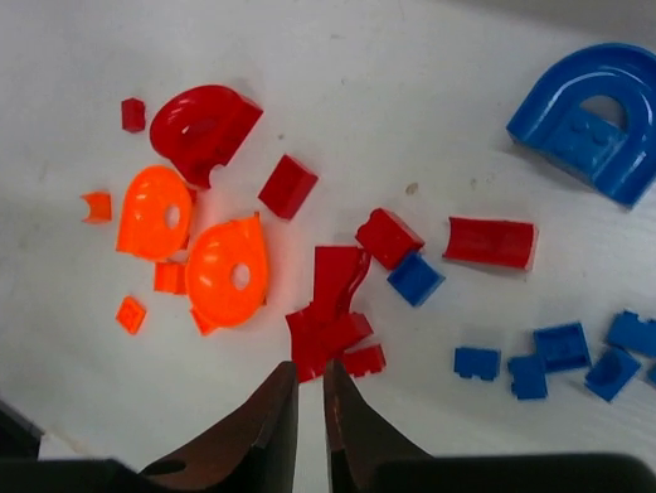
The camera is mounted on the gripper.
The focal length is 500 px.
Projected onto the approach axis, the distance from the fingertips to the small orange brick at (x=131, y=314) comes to 9.4 cm.
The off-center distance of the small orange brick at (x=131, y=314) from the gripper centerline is 10.5 cm to the left.
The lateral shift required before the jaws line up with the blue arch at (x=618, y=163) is 9.9 cm to the right.
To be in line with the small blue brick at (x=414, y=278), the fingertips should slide 3.9 cm to the right.
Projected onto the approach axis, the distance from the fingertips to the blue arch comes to 5.5 cm.
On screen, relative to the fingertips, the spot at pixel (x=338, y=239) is higher.
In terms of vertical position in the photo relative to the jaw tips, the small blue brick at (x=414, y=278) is further up.
